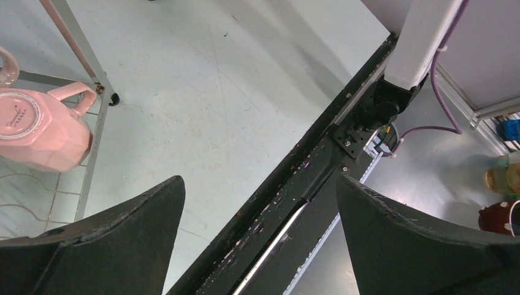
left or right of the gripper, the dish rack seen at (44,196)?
Aligning the TCP with the dish rack seen at (44,196) requires a shift to the left.
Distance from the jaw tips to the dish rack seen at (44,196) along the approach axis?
The fingertips would draw even with the dish rack seen at (44,196) after a forward move of 10.5 cm.
